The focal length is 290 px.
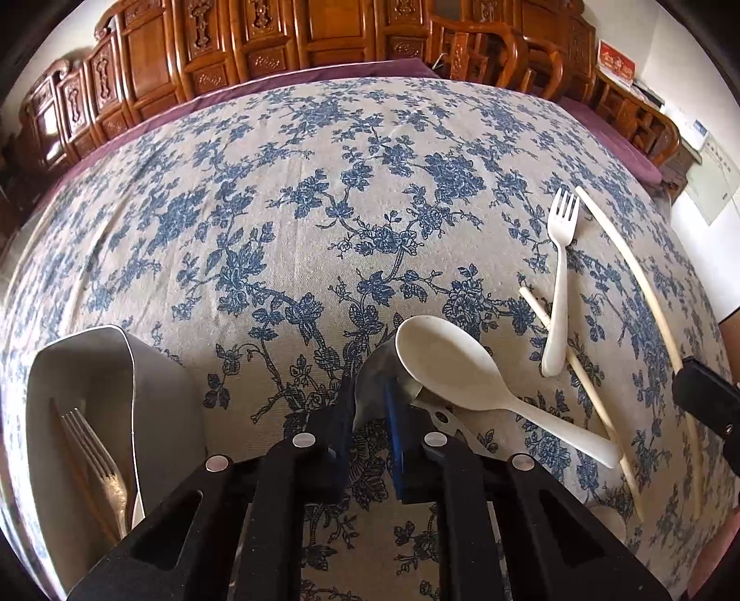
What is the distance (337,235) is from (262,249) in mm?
49

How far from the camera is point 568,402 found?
12.5 cm

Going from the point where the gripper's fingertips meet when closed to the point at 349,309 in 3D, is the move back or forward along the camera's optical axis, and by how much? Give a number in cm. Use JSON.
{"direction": "forward", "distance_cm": 1.9}

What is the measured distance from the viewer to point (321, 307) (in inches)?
5.91

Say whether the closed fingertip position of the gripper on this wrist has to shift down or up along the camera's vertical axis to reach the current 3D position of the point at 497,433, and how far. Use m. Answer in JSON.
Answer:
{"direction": "down", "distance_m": 0.024}

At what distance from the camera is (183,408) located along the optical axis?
108 mm

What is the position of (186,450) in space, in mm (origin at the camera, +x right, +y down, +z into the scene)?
(-82, 61, 98)

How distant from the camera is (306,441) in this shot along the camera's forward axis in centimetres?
8.0

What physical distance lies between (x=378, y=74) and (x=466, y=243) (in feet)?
2.582

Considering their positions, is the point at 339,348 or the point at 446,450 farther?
the point at 339,348

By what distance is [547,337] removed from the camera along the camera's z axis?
0.137m

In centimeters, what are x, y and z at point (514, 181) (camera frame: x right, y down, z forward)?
(12.8, -11.7, 20.8)

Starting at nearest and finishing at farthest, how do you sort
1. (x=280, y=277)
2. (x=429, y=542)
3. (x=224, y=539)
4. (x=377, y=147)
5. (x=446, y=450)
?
1. (x=224, y=539)
2. (x=446, y=450)
3. (x=429, y=542)
4. (x=280, y=277)
5. (x=377, y=147)

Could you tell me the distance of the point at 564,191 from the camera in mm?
209

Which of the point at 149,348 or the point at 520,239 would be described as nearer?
the point at 149,348

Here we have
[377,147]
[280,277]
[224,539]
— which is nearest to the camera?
[224,539]

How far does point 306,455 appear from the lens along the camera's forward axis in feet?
0.244

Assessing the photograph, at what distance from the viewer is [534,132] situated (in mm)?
266

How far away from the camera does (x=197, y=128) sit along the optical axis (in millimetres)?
272

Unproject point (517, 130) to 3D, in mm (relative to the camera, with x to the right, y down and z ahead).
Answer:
(182, -228, 262)

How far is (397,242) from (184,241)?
15.7 cm

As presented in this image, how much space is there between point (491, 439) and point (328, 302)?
0.111m

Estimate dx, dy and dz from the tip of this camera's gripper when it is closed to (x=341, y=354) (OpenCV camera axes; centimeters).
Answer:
(-1.4, -1.5, 1.0)

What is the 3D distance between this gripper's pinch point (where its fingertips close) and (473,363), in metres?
0.052

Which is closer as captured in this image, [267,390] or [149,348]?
[149,348]

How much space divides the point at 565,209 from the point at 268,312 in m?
0.234

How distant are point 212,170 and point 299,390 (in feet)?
0.745
